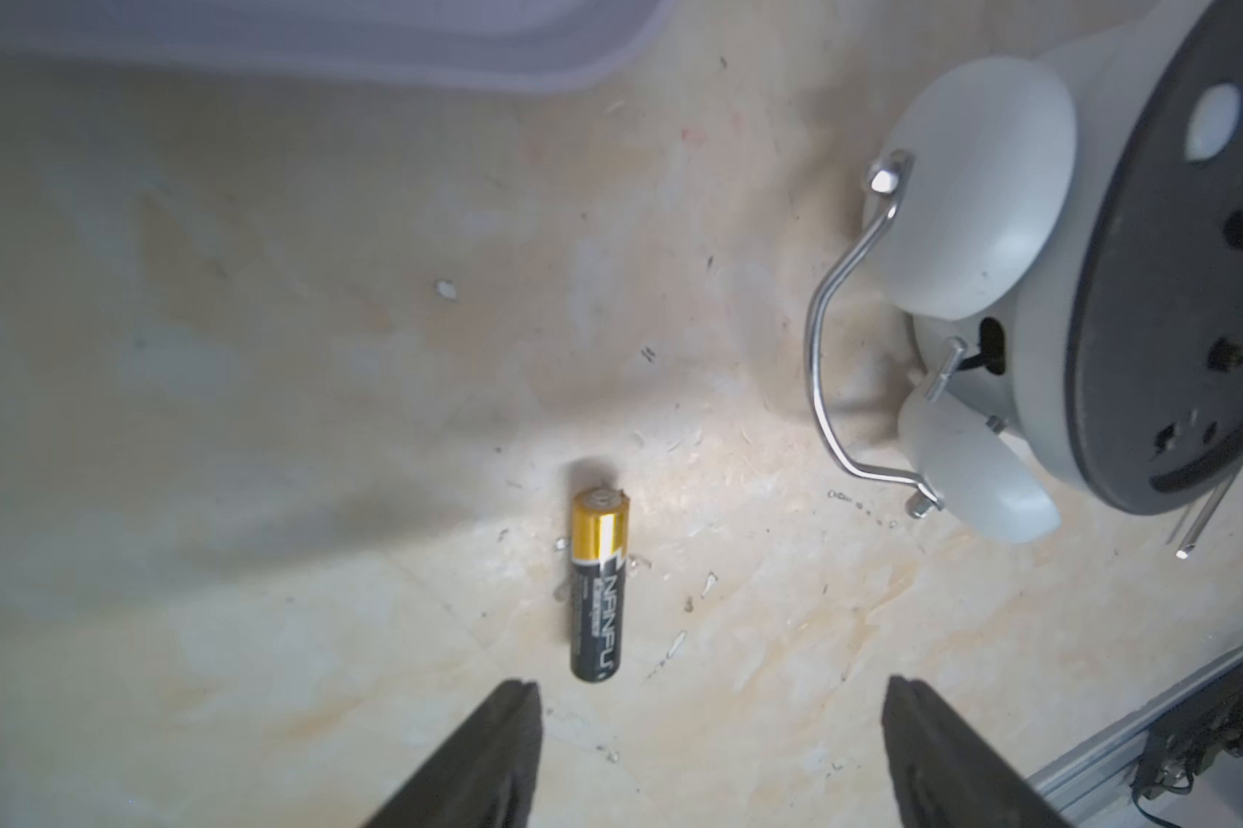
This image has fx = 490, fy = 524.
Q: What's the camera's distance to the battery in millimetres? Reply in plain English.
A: The battery sits about 117 millimeters away.
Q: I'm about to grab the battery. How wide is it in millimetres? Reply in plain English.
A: 13 millimeters, roughly.
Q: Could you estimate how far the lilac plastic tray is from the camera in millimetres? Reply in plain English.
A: Depth: 85 millimeters.
